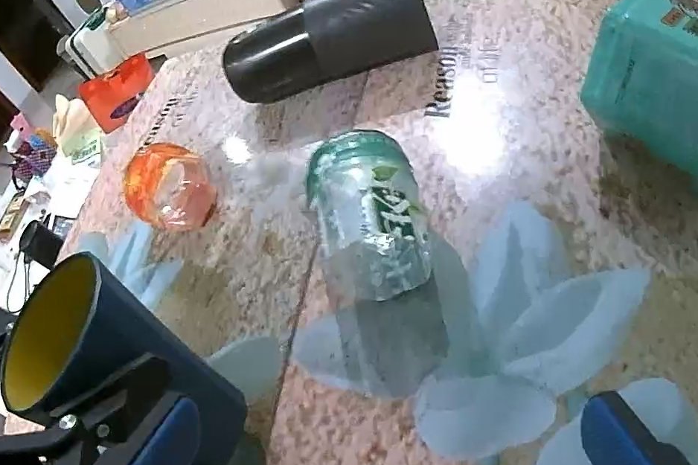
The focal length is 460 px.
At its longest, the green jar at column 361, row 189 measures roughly 10 centimetres.
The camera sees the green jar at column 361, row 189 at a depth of 23 centimetres.
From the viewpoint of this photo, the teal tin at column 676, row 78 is 18 centimetres away.
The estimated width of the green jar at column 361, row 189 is 5 centimetres.
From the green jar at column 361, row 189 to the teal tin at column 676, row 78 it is 17 centimetres.
